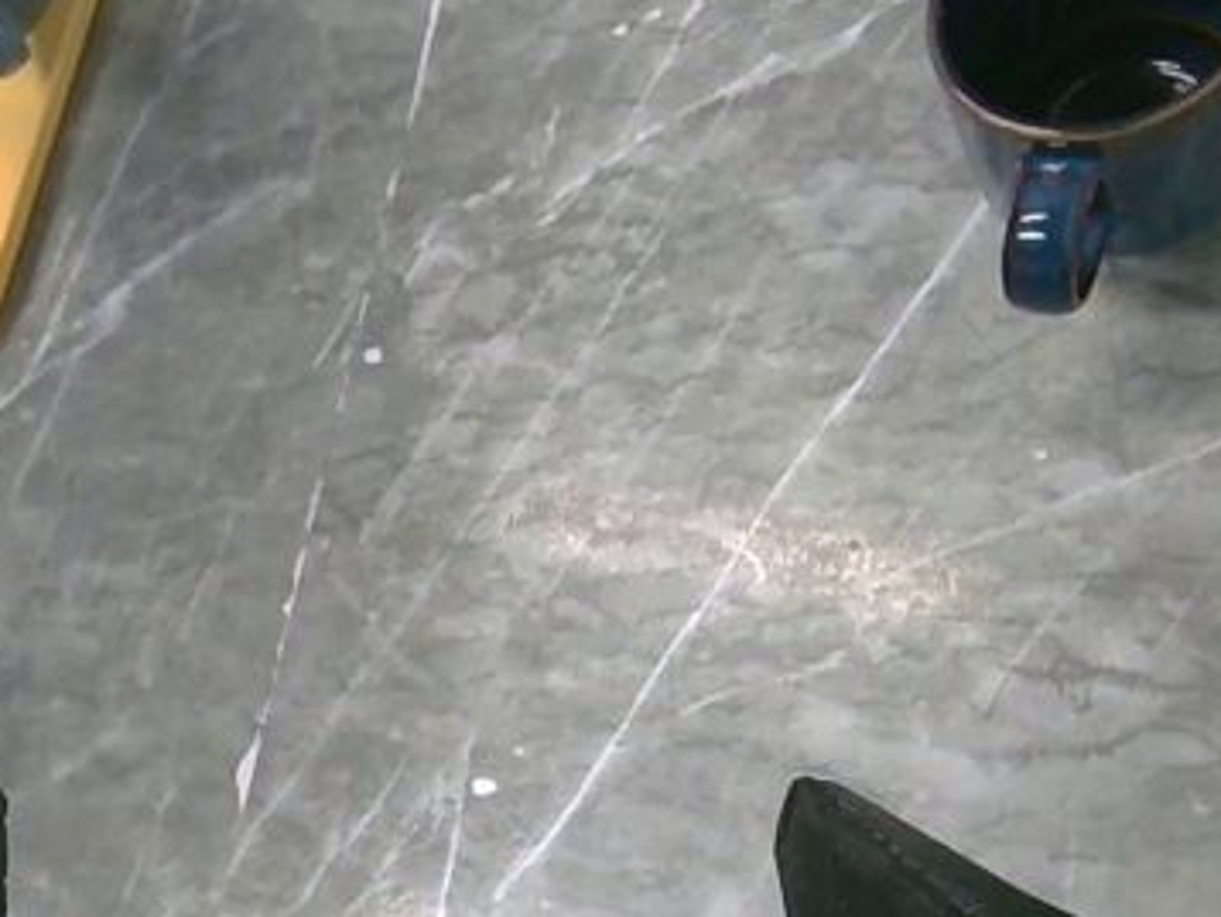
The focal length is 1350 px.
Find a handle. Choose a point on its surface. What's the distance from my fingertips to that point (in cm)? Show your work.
Where the fingertips would meet: pixel (390, 810), depth ~ 14.9 cm
Handle: pixel (1065, 207), depth ~ 26.0 cm
Forward = object depth - fingertip depth = 26.0 - 14.9 = 11.1 cm
Right of the fingertips ~ 12.7 cm
Down from the fingertips ~ -10.3 cm
Distance = sqrt(forward**2 + right**2 + down**2) = sqrt(11.1**2 + 12.7**2 + (-10.3)**2) = 19.8 cm
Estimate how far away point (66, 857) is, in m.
0.475
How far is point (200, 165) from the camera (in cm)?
47.9
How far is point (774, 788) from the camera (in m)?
0.348
